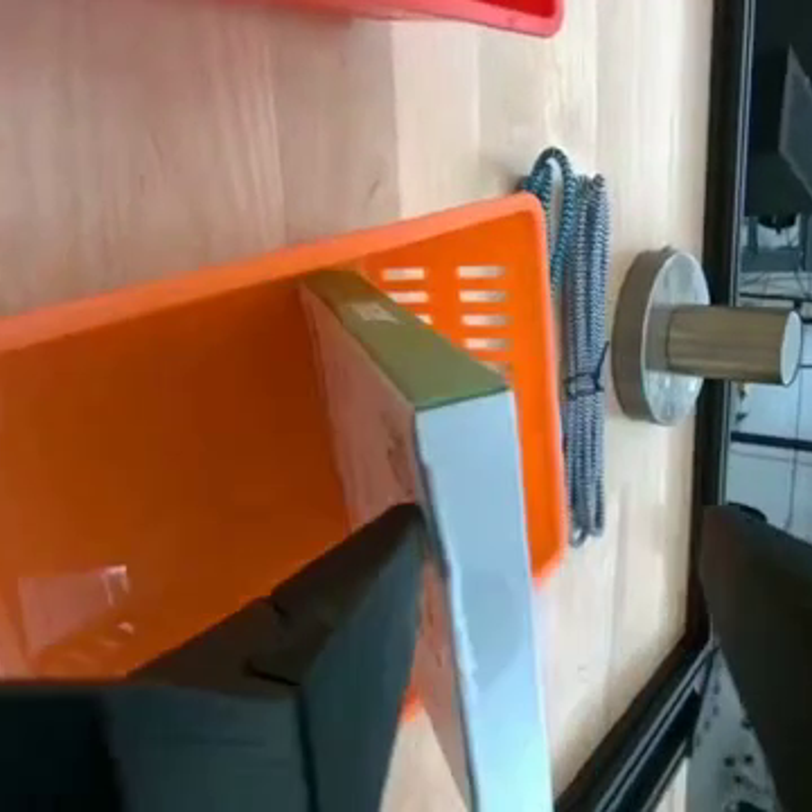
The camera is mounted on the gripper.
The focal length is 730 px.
Does the orange bin at (152, 429) lie on the left-hand or right-hand side of the gripper?
Answer:
Left.
Does the pale-green strip at (452, 497) lie on the left-hand or right-hand side of the gripper?
Answer:
Left.
Would the orange bin at (152, 429) remain out ahead of the end effector after it moves 4 centimeters forward? True or false?
Answer:
True.
Relative to the claw's center line in the wrist camera, how far up or down is the pale-green strip at (452, 497)?
Answer:
Up 0.9 centimeters.
